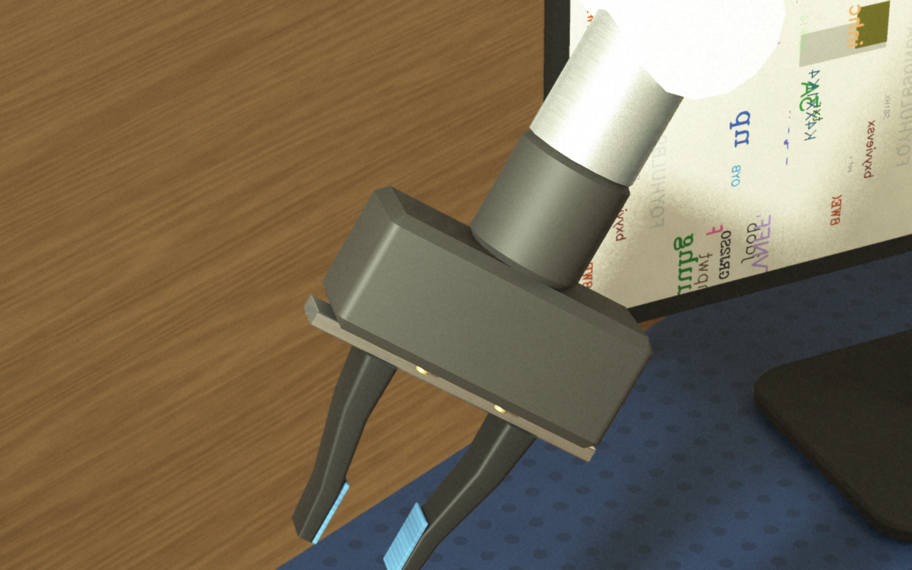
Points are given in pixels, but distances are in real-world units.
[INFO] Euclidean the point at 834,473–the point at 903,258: 0.24 m
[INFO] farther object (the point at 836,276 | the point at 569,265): the point at 836,276
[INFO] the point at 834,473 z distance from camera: 1.59 m
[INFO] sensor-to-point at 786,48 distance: 1.45 m
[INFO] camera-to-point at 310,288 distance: 3.53 m
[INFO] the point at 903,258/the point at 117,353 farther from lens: the point at 117,353
